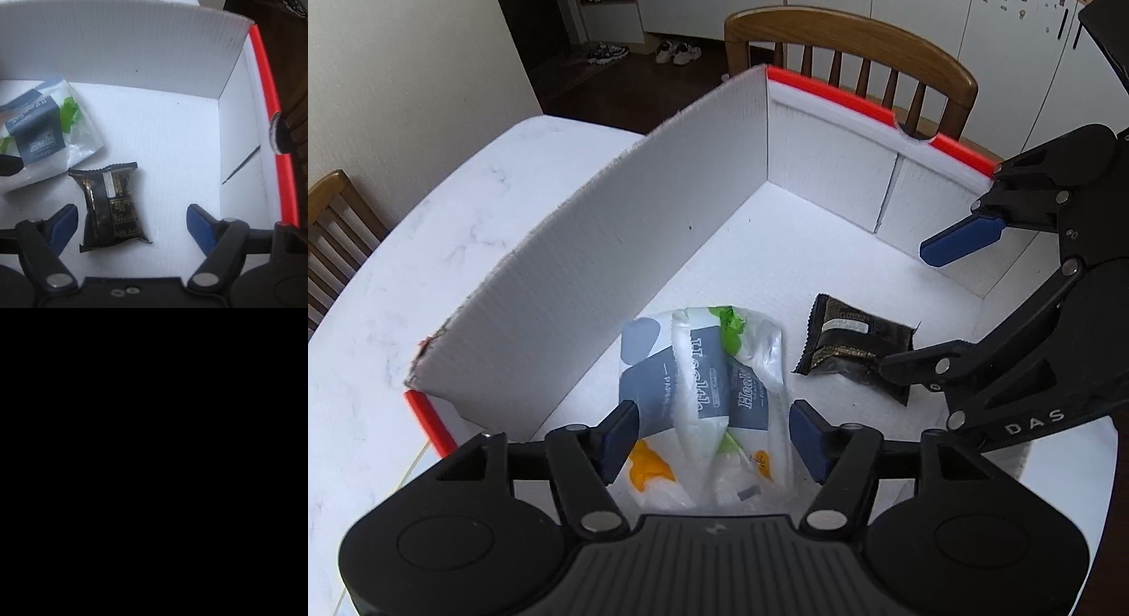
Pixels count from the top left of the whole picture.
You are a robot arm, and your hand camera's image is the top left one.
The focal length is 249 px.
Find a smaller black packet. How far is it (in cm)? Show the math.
Position in the image: (111, 203)
Endpoints: (103, 167), (115, 245)
Size in the image = √((115 - 103)² + (245 - 167)²) = 79 px
Physical size ≈ 6.0 cm
Depth = focal length × physical size / size in the image = 249 × 6.0 / 79 = 18.9 cm
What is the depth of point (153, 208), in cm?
20.8
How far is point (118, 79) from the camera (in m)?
0.256
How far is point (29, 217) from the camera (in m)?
0.198
